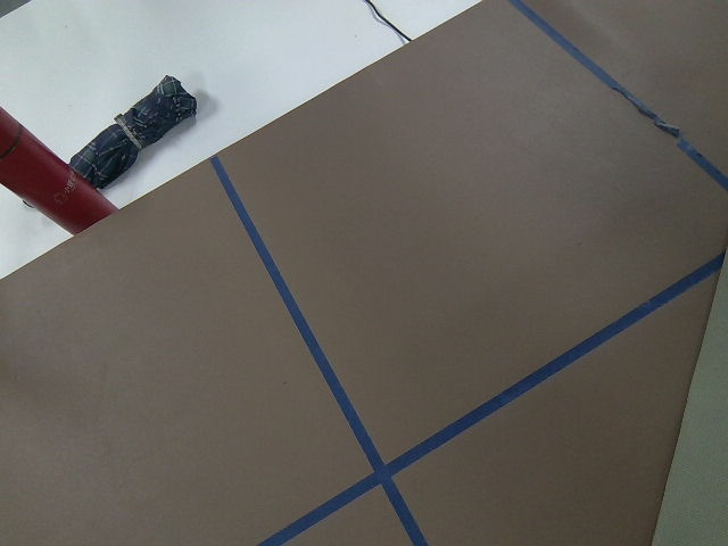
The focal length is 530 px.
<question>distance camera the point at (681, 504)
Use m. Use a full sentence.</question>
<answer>Along the camera's viewing axis, the point at (681, 504) is 0.388m out.</answer>
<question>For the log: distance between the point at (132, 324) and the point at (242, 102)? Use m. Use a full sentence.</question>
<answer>Taking depth into account, the point at (132, 324) and the point at (242, 102) are 0.395m apart.</answer>
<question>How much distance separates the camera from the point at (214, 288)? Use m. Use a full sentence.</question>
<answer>The scene depth at the point at (214, 288) is 0.542m.</answer>
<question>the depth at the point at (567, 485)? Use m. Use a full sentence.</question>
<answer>Looking through the camera, the point at (567, 485) is about 0.408m away.</answer>
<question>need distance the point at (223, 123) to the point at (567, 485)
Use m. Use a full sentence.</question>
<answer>The direct distance between the point at (223, 123) and the point at (567, 485) works out to 0.644m.</answer>
